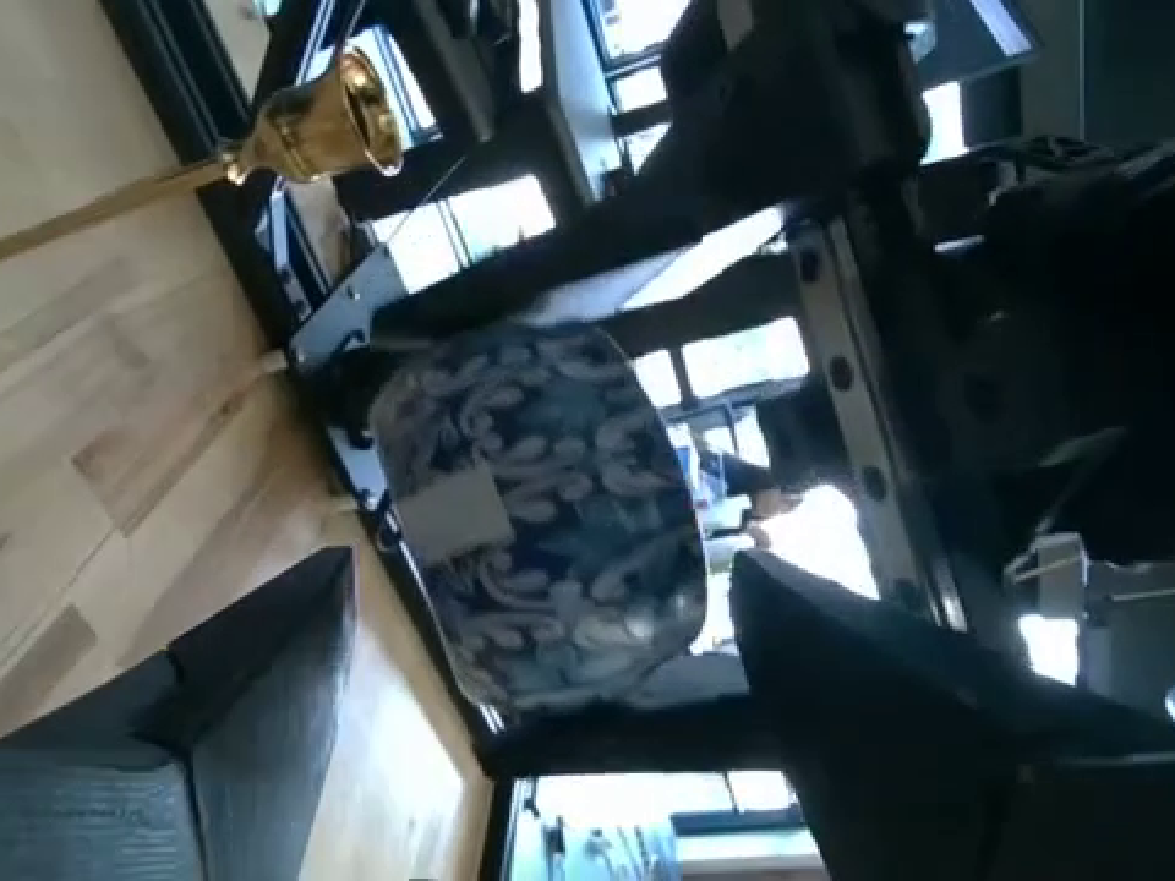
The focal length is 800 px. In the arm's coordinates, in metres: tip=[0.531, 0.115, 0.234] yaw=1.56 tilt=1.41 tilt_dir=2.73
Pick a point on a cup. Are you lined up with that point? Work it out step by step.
Cup: pixel (542, 517)
Where the gripper would land if it went straight down: (561, 577)
Gap right in the image ~ -0.012 m
Gap up in the image ~ 0.001 m
Image right, in the arm's axes = (cos(yaw), sin(yaw)) = (cos(1.56), sin(1.56)) = (0.011, 1.000)
Image up, in the arm's axes = (-sin(yaw), cos(yaw)) = (-1.000, 0.011)
Move = gap right * image right + gap up * image up = -0.012 * (0.011, 1.000) + 0.001 * (-1.000, 0.011) = (-0.001, -0.012) m
Target = tip + move = (0.531, 0.115) + (-0.001, -0.012) = (0.530, 0.103) m
Length of the move = sqrt((-0.001)**2 + (-0.012)**2) = 0.012 m
Lined up (within 0.02 m)? 0.012 < 0.02, so yes
